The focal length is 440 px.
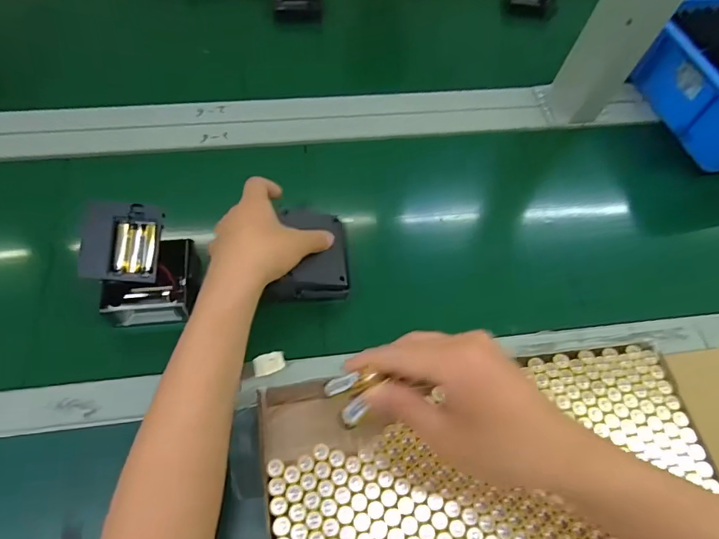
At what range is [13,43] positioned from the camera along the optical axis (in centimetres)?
111.0

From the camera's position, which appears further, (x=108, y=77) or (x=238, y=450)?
(x=108, y=77)

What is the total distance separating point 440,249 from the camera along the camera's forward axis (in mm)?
993

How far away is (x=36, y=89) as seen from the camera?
47.76 inches

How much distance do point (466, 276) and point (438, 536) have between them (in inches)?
27.31

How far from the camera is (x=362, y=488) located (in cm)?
34.8

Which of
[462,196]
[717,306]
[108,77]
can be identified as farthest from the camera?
[108,77]

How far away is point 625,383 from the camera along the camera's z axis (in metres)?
0.419

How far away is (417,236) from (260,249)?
0.665 m

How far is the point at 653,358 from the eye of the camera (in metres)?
0.435

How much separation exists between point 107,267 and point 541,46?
844mm

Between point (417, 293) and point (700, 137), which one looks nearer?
point (700, 137)

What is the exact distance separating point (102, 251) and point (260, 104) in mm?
335

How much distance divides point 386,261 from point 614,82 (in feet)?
1.757

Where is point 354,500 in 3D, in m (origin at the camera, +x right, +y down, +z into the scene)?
(-0.005, 0.185, 0.344)

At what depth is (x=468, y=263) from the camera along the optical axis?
38.36 inches

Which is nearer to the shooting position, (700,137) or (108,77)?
(700,137)

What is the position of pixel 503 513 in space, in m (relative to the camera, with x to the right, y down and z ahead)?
(0.114, 0.196, 0.354)

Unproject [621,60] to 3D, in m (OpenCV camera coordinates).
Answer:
(0.321, -0.257, 0.594)

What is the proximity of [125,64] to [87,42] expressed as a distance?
12.9cm

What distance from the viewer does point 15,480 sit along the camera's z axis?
0.398m

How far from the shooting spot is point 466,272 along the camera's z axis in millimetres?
982

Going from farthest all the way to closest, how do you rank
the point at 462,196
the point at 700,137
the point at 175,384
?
the point at 462,196
the point at 700,137
the point at 175,384
